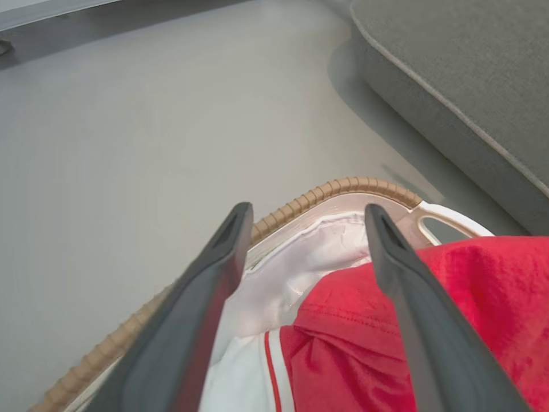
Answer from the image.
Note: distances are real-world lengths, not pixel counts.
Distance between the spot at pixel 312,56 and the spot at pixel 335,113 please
approx. 13.2cm

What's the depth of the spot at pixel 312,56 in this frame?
approx. 48.5cm

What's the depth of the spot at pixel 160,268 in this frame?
approx. 30.3cm

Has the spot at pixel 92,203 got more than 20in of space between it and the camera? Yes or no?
no

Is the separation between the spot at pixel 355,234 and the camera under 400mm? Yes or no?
yes

